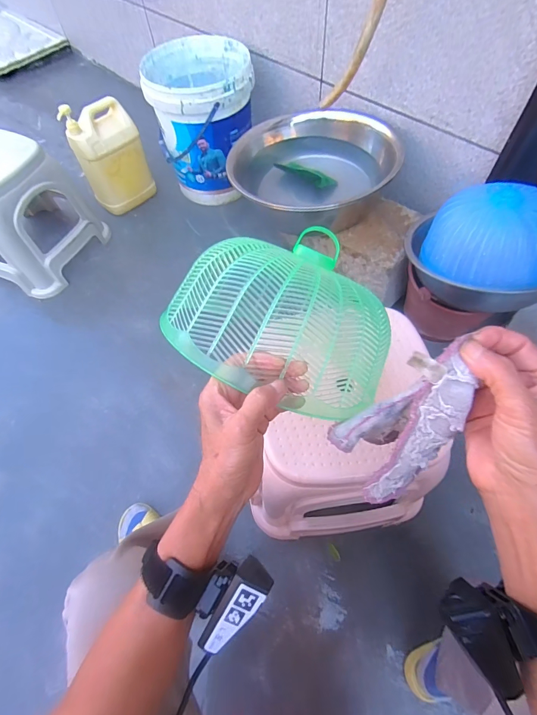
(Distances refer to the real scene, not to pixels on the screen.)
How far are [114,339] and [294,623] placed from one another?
73.4 cm

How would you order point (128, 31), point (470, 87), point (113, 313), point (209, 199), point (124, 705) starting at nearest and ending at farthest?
1. point (124, 705)
2. point (470, 87)
3. point (113, 313)
4. point (209, 199)
5. point (128, 31)

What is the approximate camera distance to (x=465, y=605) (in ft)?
0.794

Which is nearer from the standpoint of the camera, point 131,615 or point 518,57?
point 131,615

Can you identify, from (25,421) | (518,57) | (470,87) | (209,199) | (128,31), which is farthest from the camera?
(128,31)

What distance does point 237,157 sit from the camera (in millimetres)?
865

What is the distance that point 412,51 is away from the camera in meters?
0.749

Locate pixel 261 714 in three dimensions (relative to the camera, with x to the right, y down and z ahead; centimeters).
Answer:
(-1.1, 59.3, 59.5)

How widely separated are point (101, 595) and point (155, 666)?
0.341 ft

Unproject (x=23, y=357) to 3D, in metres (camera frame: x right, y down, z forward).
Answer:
(-0.611, 0.001, 0.896)

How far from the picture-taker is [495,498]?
0.791 ft

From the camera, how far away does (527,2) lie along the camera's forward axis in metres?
0.590

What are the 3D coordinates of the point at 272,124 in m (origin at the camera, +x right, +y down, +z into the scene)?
(0.011, -0.580, 0.890)

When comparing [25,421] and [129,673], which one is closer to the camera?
[129,673]

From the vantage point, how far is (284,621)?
2.149 feet

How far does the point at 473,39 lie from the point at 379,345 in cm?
72.7

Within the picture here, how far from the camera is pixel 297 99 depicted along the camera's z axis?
1.010 metres

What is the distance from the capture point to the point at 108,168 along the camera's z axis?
1.051 metres

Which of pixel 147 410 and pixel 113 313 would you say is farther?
pixel 113 313

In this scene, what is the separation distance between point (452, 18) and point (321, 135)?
313mm

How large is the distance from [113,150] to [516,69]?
98.1 cm

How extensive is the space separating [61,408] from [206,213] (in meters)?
0.746

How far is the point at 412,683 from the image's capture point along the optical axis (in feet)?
1.936
